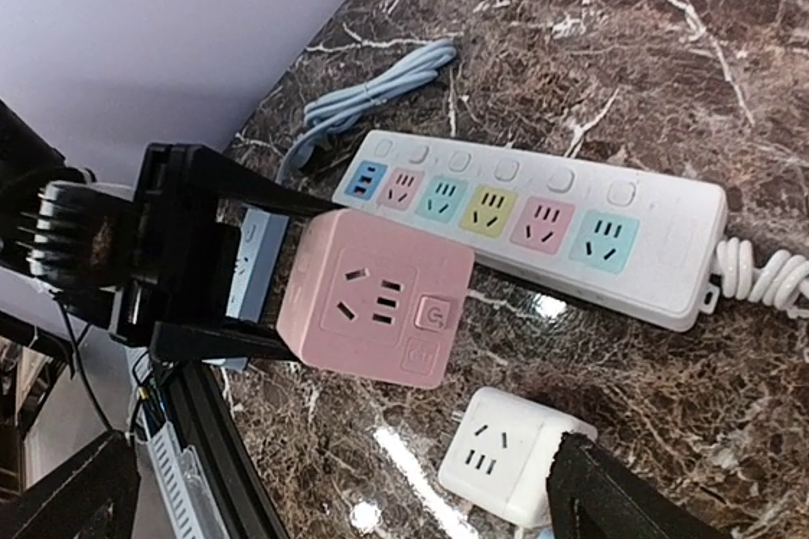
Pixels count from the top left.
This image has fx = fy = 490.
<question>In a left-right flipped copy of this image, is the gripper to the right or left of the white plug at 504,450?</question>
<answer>right</answer>
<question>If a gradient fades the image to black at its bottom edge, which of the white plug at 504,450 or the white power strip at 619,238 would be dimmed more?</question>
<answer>the white plug</answer>
